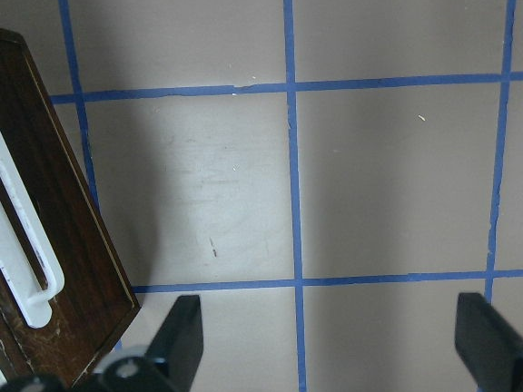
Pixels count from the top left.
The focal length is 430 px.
**how far do I still have to push forward to be even with the handle
Use inches.**
6.7 inches.

**How should I move, left or right, to get my gripper in line with the handle?**
I'd say left.

